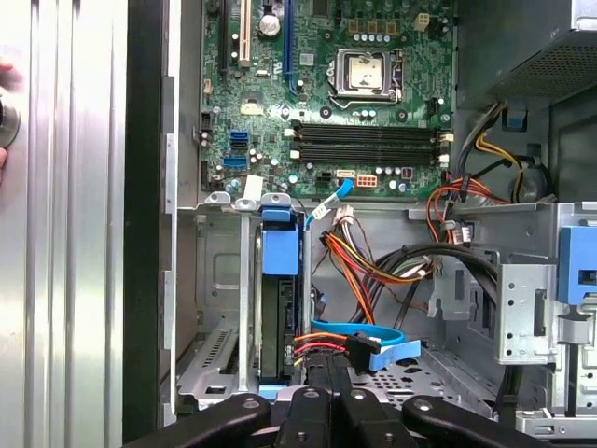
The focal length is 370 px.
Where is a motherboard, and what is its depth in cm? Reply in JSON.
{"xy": [324, 92], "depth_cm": 36.7}
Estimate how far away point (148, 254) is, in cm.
20.4
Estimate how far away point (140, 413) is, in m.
0.205
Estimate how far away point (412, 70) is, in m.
0.370
